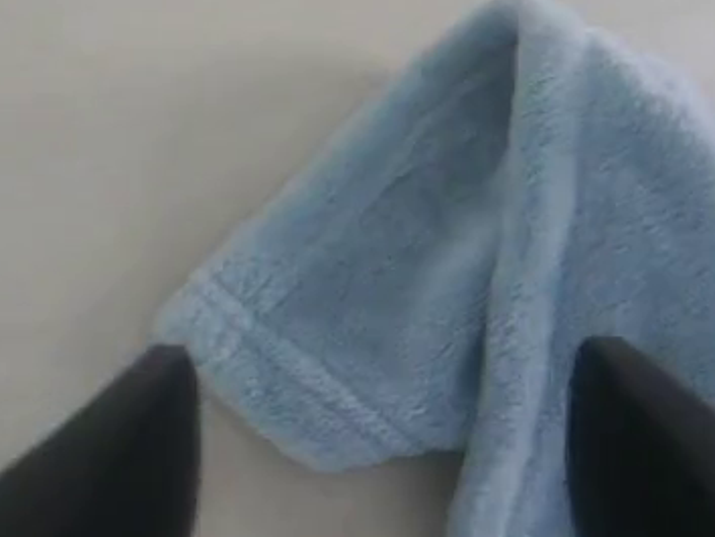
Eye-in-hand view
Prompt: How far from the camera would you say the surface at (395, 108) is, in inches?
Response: About 11.8 in.

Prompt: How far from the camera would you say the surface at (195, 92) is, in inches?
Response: About 10.8 in.

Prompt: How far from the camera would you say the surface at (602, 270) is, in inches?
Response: About 10.7 in.

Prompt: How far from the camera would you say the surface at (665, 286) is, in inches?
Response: About 10.9 in.

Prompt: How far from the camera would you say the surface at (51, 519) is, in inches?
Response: About 3.1 in.

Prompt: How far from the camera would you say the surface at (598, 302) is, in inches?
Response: About 10.7 in.

